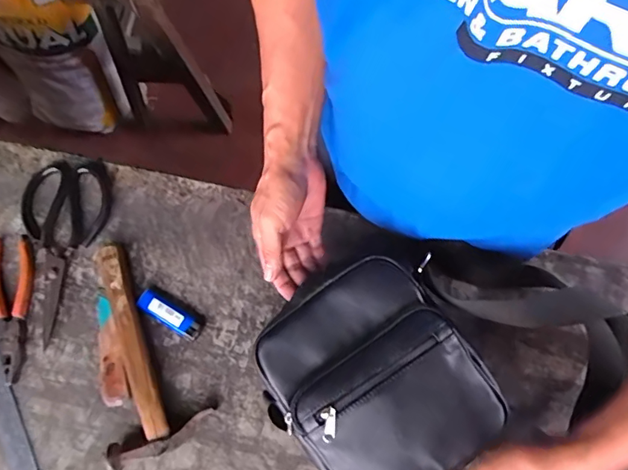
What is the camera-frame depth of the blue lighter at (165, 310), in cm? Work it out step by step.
Edges: (140, 294), (200, 332)
True span across the view ≈ 8.0 cm
Span in the image = √((200 − 140)² + (332 − 294)²) = 71 px
Focal length ≈ 480 px
Depth = focal length × true span ÷ span in the image = 480 × 8.0 ÷ 71 = 54.1 cm
